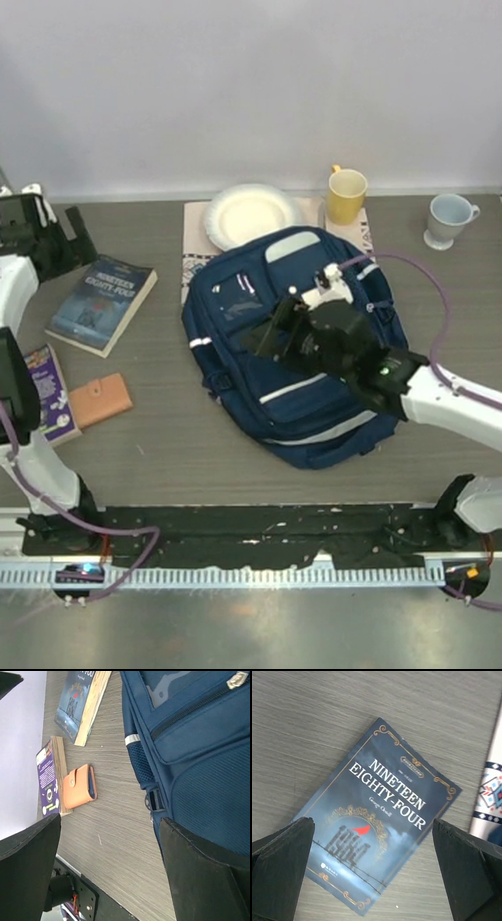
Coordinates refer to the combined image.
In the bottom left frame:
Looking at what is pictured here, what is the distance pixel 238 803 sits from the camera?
187 mm

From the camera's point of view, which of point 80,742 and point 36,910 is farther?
point 80,742

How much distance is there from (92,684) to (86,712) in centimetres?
5.3

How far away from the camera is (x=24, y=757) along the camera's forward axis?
64.1 centimetres

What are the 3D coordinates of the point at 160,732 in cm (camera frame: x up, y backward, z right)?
(6.9, -23.1, 3.8)

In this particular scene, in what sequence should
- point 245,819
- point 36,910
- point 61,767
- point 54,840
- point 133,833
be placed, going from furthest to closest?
point 61,767 → point 133,833 → point 245,819 → point 54,840 → point 36,910

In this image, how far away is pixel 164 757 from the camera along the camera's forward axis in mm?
238

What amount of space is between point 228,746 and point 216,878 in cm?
15.1

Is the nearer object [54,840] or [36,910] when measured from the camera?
[36,910]

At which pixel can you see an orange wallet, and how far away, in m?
[78, 786], 0.445 m

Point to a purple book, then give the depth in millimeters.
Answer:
(48, 781), 539 millimeters

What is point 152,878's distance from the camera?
0.336 metres

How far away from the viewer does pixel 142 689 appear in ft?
0.781

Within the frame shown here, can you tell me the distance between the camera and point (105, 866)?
0.417m

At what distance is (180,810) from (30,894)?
170mm

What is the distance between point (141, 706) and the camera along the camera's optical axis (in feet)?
0.801

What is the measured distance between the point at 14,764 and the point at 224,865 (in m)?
0.680

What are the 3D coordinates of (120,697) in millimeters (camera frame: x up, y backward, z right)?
(177, -379, -9)

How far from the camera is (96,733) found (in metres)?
0.429
